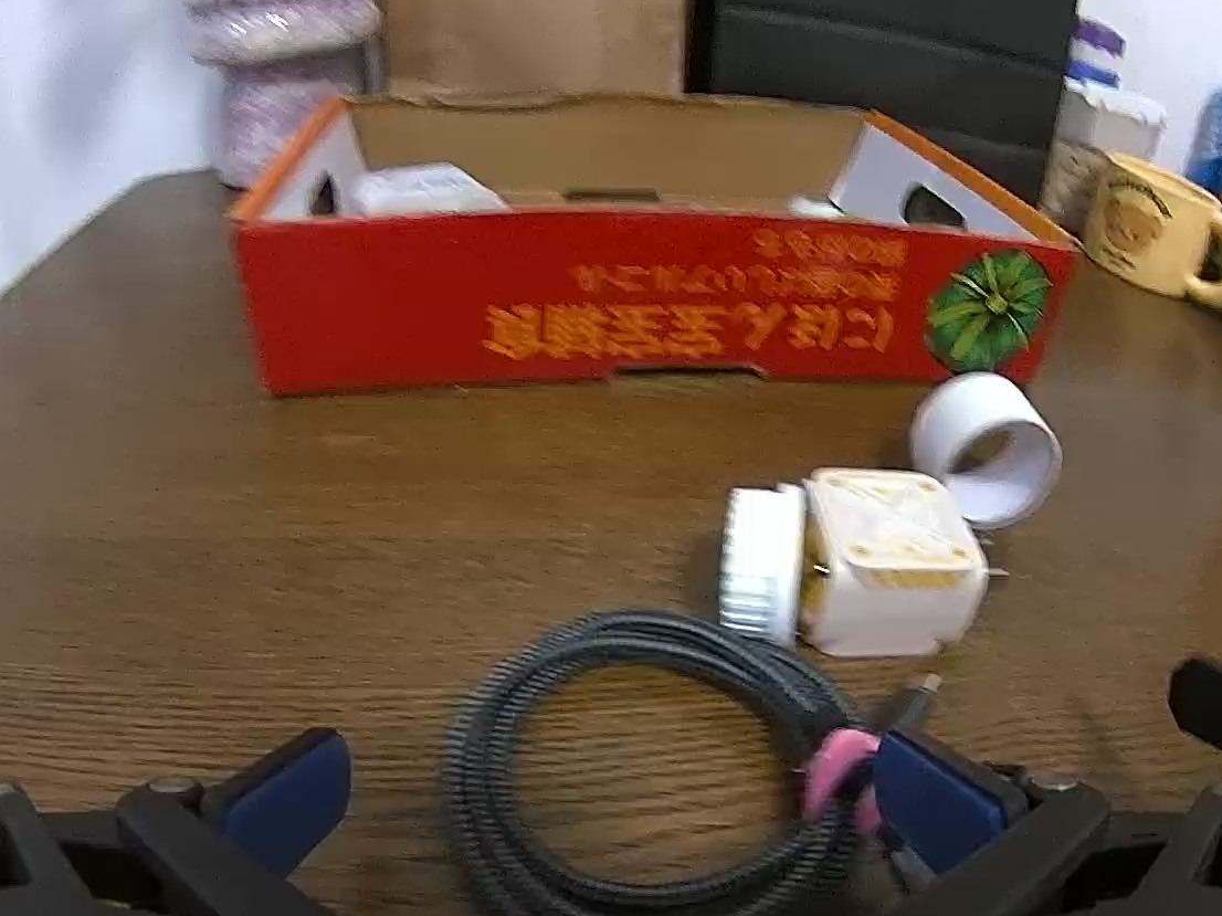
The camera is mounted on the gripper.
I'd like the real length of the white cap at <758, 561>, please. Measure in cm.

The physical length of the white cap at <758, 561> comes to roughly 3.6 cm.

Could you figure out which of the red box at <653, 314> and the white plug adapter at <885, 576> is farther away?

From the camera's viewpoint, the farther of the red box at <653, 314> and the white plug adapter at <885, 576> is the red box.

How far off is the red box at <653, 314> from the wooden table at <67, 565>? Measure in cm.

Measured point to point, the wooden table at <67, 565> and the red box at <653, 314> are 21.7 cm apart.

